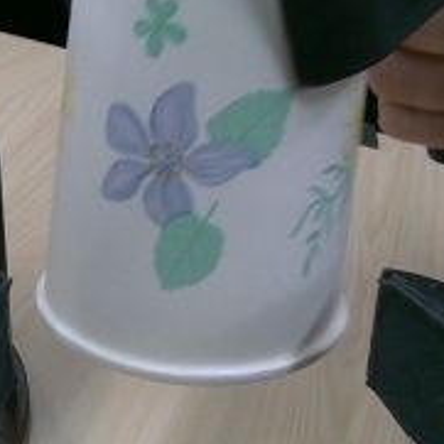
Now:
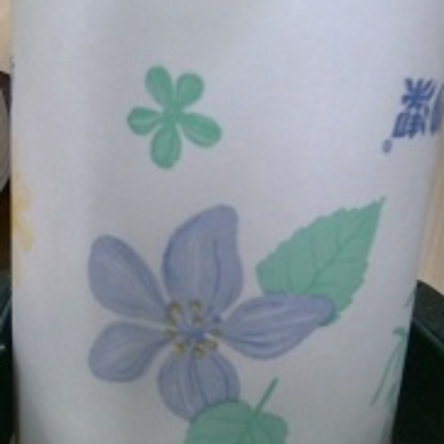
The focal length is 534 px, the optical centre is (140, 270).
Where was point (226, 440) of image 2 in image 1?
moved
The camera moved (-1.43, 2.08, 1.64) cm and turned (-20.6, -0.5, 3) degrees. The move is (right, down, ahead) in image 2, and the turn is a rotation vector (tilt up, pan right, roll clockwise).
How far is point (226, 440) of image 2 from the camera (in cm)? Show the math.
Same point in image 1: it moved, so can't triangulate
Depth ~ 5.5 cm
